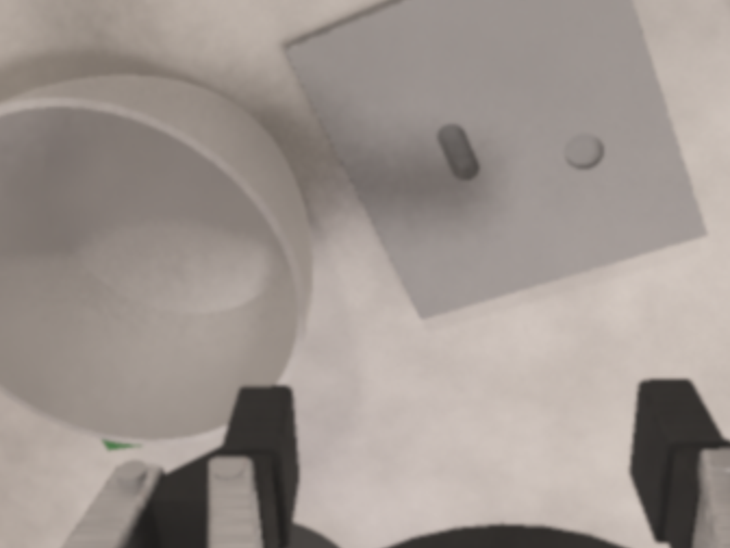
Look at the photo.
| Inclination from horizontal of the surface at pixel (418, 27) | 0° |
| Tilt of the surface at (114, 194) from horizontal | 0° |
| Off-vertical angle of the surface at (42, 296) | 17° |
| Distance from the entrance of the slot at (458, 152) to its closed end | 10 millimetres |
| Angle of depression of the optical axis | 56° |
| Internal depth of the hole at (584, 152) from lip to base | 4 millimetres |
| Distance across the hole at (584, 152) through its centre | 13 millimetres |
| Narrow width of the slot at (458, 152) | 10 millimetres |
